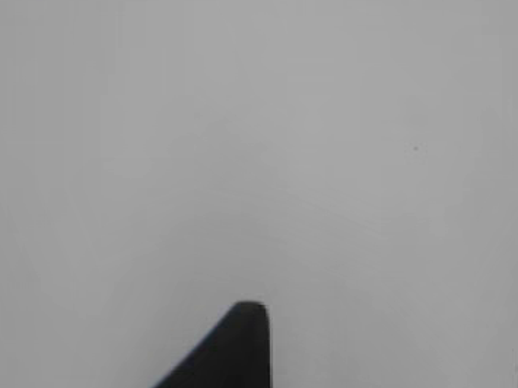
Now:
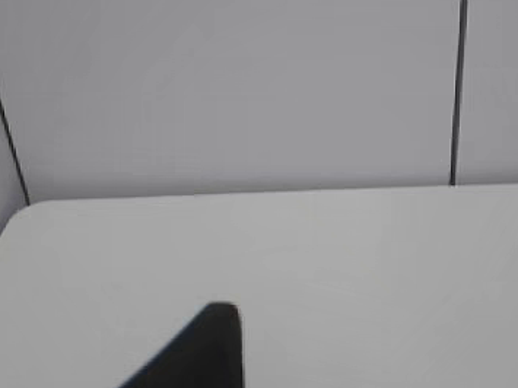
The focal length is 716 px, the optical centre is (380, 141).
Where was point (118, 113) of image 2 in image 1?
out of view
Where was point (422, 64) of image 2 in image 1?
out of view
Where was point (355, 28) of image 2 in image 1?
out of view
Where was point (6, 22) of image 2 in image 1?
out of view
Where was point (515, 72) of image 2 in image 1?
out of view
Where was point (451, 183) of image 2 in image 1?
out of view
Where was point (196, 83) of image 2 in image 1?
out of view
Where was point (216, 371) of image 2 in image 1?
on the gripper
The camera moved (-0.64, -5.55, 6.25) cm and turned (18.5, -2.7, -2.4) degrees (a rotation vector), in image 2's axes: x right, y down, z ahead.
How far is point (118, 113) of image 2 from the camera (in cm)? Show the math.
In image 1: out of view, so can't triangulate
Depth ≈ 57.4 cm
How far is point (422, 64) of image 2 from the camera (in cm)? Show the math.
In image 1: out of view, so can't triangulate
Depth ≈ 57.2 cm
